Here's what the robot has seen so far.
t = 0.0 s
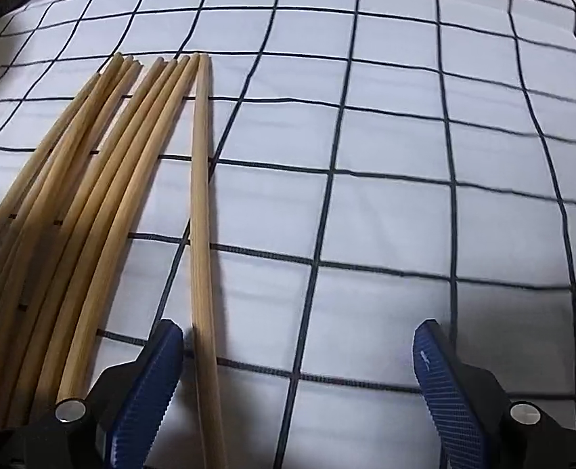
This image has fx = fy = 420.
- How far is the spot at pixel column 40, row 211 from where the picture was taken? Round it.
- Along the camera's viewing axis, the spot at pixel column 40, row 211 is 0.15 metres out.
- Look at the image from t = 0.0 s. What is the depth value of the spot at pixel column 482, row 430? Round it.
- The camera sees the spot at pixel column 482, row 430 at a depth of 0.07 metres.
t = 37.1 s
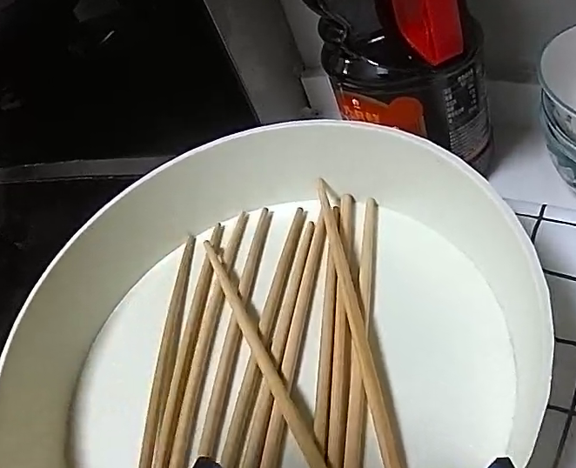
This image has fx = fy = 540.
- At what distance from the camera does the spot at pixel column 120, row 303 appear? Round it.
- Relative to the camera, the spot at pixel column 120, row 303 sits at a depth of 0.35 metres.
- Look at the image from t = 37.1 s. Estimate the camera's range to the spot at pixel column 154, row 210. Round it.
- From the lens, the spot at pixel column 154, row 210 is about 0.35 metres away.
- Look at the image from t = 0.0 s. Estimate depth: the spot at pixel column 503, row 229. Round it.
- The camera sees the spot at pixel column 503, row 229 at a depth of 0.14 metres.
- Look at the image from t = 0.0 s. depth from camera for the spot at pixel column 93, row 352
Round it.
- The depth of the spot at pixel column 93, row 352 is 0.12 metres.
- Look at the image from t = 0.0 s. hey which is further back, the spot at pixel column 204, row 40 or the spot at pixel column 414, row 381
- Between the spot at pixel column 204, row 40 and the spot at pixel column 414, row 381, the more distant from the lens is the spot at pixel column 204, row 40.
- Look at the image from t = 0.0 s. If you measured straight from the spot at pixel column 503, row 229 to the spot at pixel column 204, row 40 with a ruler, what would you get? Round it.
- A straight line from the spot at pixel column 503, row 229 to the spot at pixel column 204, row 40 would be 0.18 metres long.
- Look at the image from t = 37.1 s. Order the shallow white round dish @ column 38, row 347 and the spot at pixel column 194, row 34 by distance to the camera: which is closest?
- Of the shallow white round dish @ column 38, row 347 and the spot at pixel column 194, row 34, nearest the camera position is the shallow white round dish @ column 38, row 347.
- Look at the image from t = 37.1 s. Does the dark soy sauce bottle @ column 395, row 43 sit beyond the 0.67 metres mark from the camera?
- no
